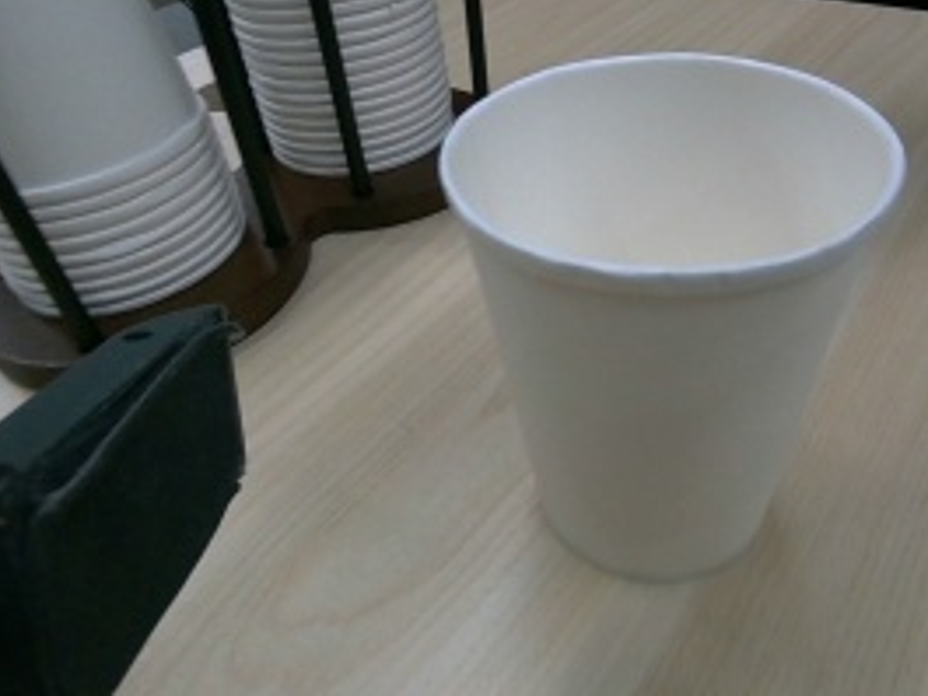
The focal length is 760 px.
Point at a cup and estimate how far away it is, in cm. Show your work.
Position in the image: (674, 183)
Opposite edges: (539, 488), (716, 58)
Size in pixels = sqrt((716 - 539)^2 + (488 - 58)^2) = 465 px
Physical size: about 9.5 cm
Depth = focal length * physical size / size in pixels = 760 * 9.5 / 465 = 15.5 cm
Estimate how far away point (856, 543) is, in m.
0.166
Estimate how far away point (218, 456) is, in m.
0.084
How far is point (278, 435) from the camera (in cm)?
20.3
